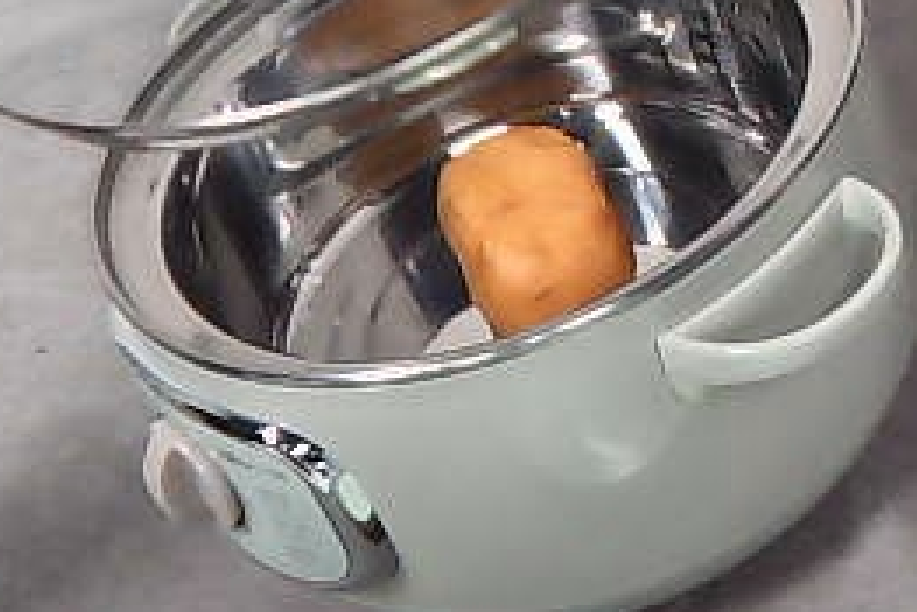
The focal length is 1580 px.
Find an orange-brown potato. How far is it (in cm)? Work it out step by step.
Position in the image: (530, 218)
Edge pixels: (459, 261), (603, 189)
Size in the image = √((603 - 459)² + (261 - 189)²) = 161 px
Physical size ≈ 5.0 cm
Depth = focal length · physical size / size in the image = 1580 · 5.0 / 161 = 49.1 cm
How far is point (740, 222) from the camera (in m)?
0.40
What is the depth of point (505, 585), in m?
0.45
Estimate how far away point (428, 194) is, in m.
0.56
